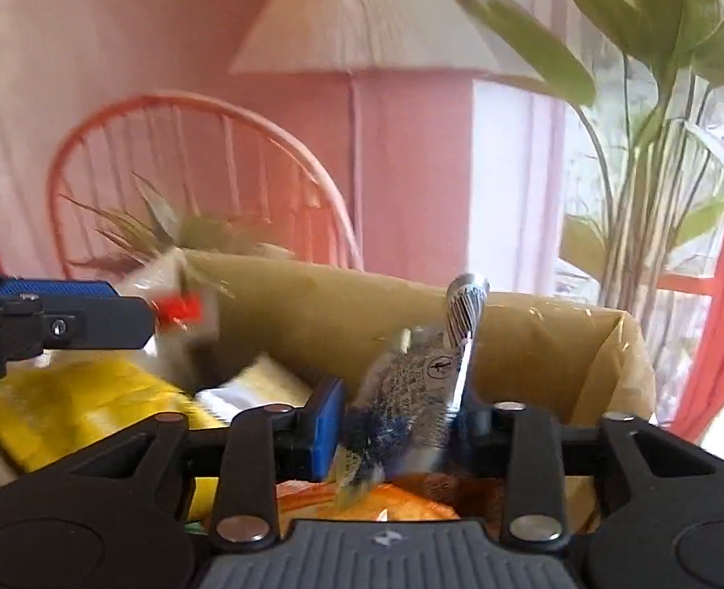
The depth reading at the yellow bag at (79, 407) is eighteen centimetres.
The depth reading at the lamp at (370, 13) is thirty-seven centimetres.
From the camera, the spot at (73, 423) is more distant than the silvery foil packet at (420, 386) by six centimetres.
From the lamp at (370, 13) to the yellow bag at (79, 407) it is thirty-six centimetres.
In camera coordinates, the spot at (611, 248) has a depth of forty-four centimetres.
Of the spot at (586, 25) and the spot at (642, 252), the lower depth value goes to the spot at (586, 25).
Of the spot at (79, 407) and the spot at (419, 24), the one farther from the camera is the spot at (419, 24).
